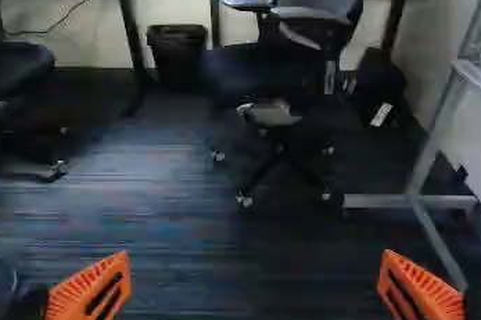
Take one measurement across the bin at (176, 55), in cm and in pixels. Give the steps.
Physical size ≈ 41.2 cm
Endpoints: (176, 24), (176, 89)
Apparent size = 89 - 24 = 65 px
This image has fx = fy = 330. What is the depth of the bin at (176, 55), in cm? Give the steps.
Depth = focal length · physical size / apparent size = 330 · 41.2 / 65 = 209.2 cm
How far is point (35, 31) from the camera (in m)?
2.29
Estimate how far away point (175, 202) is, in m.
1.45
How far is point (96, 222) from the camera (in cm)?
135.6
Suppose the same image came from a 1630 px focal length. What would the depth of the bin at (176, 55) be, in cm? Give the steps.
Depth = focal length · physical size / apparent size = 1630 · 41.2 / 65 = 1033.2 cm
